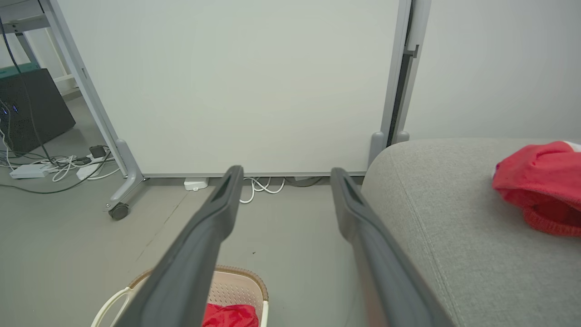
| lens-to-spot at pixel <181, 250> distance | 2.6 in |
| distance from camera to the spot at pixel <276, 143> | 30.8 in |
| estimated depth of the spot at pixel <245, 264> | 24.4 in |
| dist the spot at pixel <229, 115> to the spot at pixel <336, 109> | 13.8 in |
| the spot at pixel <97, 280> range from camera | 23.8 in |
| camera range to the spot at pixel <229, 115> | 29.1 in |
